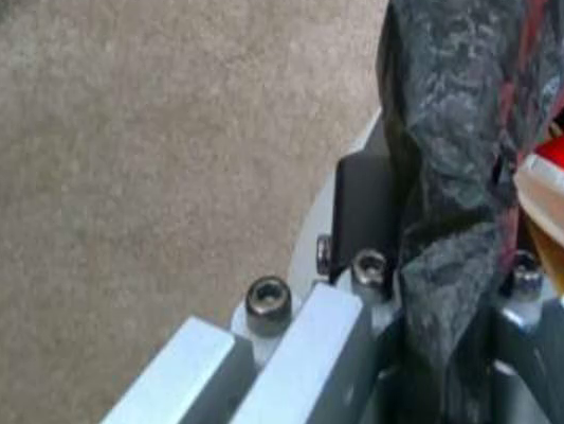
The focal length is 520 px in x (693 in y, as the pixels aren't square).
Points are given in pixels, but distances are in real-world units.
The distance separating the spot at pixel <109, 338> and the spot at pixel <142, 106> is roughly 0.148 metres.
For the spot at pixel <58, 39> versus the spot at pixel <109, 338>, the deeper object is the spot at pixel <58, 39>.
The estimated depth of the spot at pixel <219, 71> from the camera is 0.486 metres.
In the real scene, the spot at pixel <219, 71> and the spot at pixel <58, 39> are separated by 0.136 metres, point to point.
